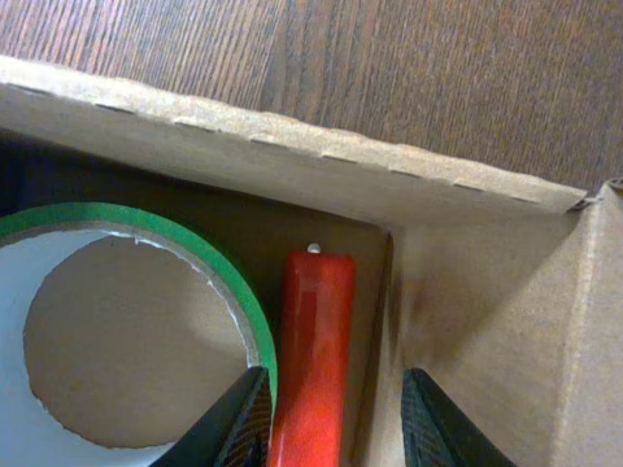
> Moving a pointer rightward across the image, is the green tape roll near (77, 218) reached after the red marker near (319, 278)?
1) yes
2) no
2
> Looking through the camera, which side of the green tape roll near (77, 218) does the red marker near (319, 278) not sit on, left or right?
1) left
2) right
1
